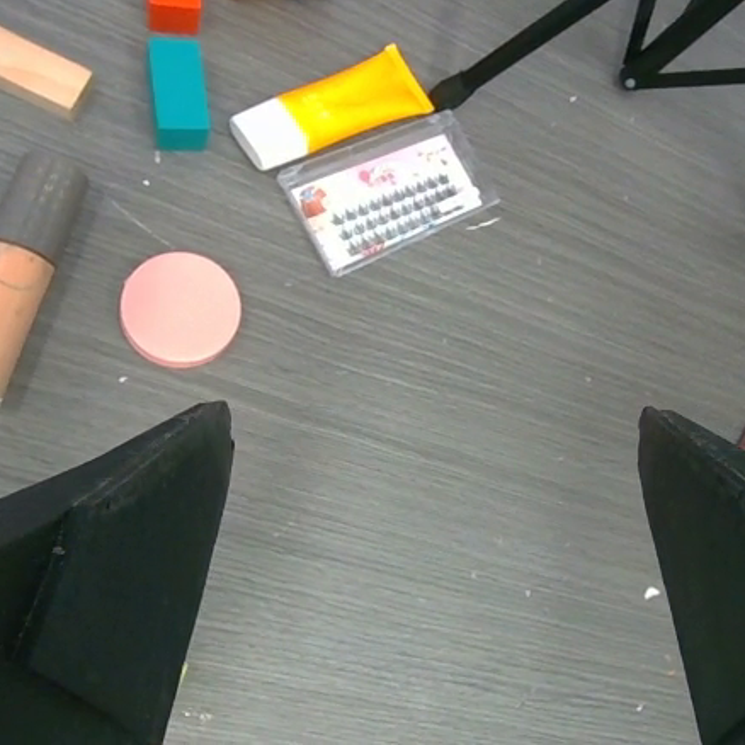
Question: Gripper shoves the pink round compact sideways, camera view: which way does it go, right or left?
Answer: Left.

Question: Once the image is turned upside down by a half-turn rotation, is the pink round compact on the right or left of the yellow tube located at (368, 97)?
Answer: Right.

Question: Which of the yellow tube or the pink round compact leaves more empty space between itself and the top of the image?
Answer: The pink round compact.

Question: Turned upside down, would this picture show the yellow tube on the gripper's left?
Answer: No.

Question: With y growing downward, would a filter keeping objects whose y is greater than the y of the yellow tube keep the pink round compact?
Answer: Yes.

